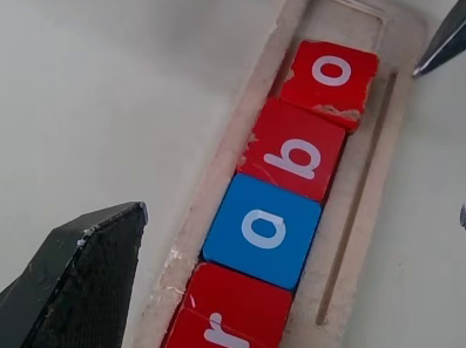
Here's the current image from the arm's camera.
- How far off is the blue letter block at <264, 225> from whoever took this picture? Measure in centimetres. Return JSON.
- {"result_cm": 14.6}
- Check whether the blue letter block at <264, 225> measures more than 2 centimetres from side to side. Return JSON.
- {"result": true}
